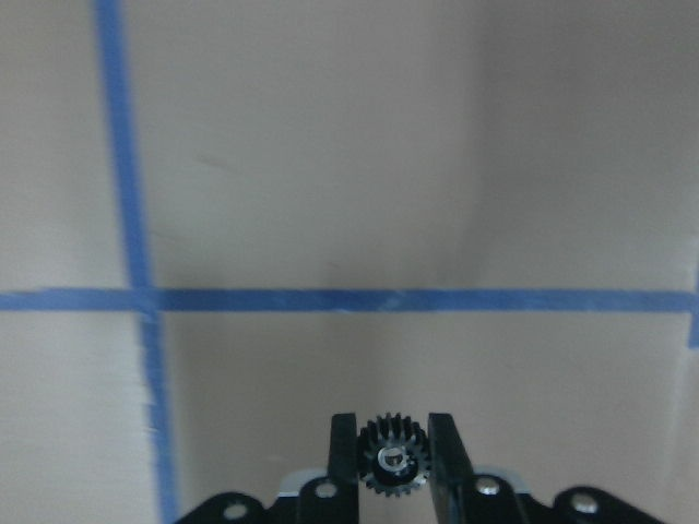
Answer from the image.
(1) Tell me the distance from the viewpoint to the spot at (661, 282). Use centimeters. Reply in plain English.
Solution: The estimated depth of the spot at (661, 282) from the camera is 24.2 centimeters.
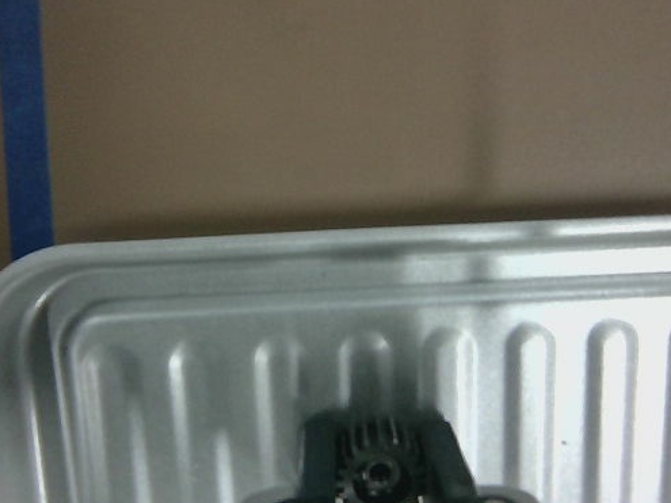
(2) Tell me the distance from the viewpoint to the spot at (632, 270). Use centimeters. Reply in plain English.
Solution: The estimated depth of the spot at (632, 270) from the camera is 15.6 centimeters.
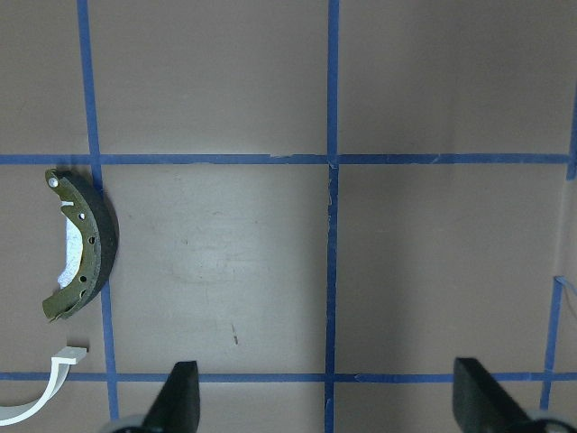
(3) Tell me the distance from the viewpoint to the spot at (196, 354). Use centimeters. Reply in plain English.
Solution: The estimated depth of the spot at (196, 354) from the camera is 45.9 centimeters.
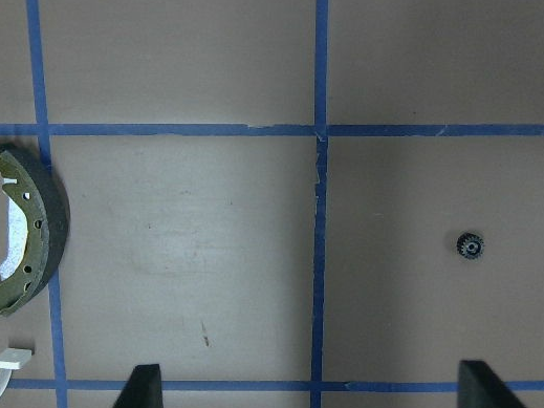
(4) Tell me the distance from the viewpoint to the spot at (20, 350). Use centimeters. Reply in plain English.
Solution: The estimated depth of the spot at (20, 350) from the camera is 45.3 centimeters.
